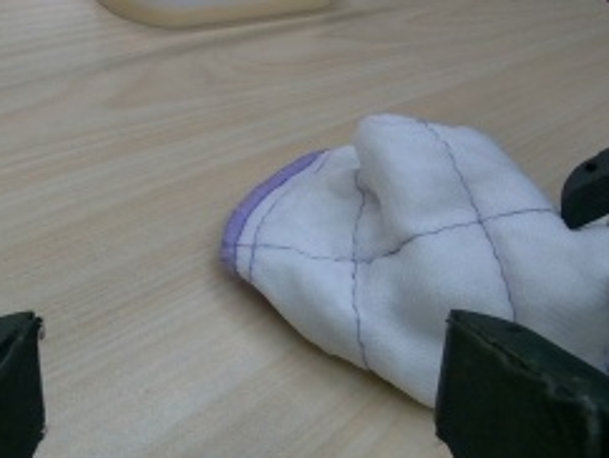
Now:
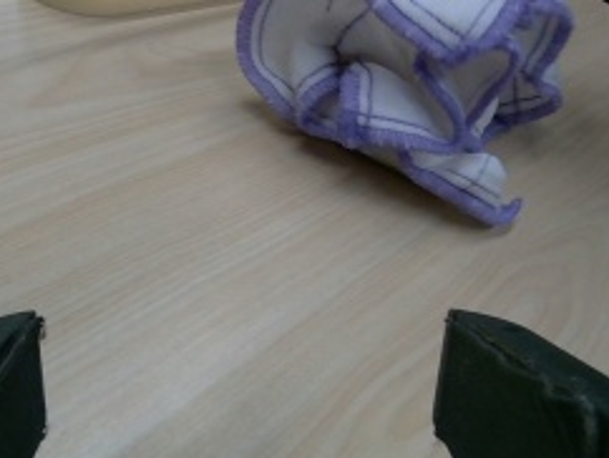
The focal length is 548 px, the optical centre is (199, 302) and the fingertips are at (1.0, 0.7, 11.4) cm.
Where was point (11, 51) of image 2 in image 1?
[88, 57]
